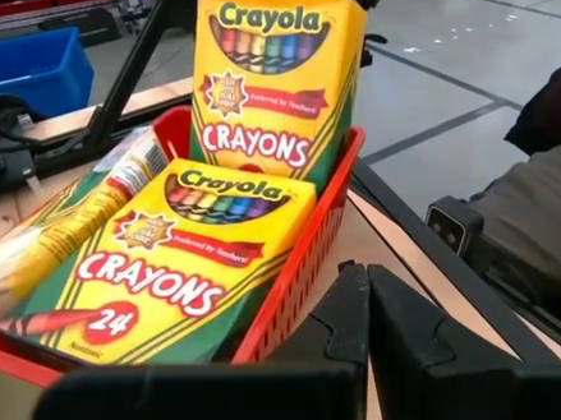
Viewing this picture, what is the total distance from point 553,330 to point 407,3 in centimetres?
428.2

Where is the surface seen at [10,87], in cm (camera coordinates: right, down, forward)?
(-94.5, -43.3, 157.6)

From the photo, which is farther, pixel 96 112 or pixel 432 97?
pixel 432 97

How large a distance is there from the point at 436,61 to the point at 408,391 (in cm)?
317.5

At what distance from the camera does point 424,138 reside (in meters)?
2.14

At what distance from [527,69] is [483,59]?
1.031ft

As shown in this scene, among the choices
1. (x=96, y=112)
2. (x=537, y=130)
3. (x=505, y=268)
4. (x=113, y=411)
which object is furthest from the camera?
(x=537, y=130)

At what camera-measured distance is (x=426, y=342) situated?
0.06 m

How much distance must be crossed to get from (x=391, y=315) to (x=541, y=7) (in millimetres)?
4400

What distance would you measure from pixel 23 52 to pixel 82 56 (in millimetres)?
215

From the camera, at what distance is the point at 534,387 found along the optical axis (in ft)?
0.11

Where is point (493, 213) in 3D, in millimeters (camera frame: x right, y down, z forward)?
(368, 6, 675)

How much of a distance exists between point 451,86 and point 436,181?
103.8 centimetres

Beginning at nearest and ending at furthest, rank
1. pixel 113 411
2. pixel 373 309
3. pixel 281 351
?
pixel 113 411 → pixel 281 351 → pixel 373 309

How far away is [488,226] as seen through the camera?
26.18 inches

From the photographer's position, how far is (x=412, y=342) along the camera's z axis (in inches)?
2.50

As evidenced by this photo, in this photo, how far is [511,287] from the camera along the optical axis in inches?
13.95

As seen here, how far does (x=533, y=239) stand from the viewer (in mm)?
614

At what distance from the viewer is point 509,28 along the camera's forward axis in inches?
124.09

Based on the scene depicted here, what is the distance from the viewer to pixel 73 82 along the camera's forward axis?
1.68 m

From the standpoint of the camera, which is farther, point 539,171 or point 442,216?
point 539,171

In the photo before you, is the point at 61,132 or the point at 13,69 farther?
the point at 13,69

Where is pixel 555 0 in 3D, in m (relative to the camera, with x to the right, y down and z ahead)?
(2.468, -1.893, 3.445)
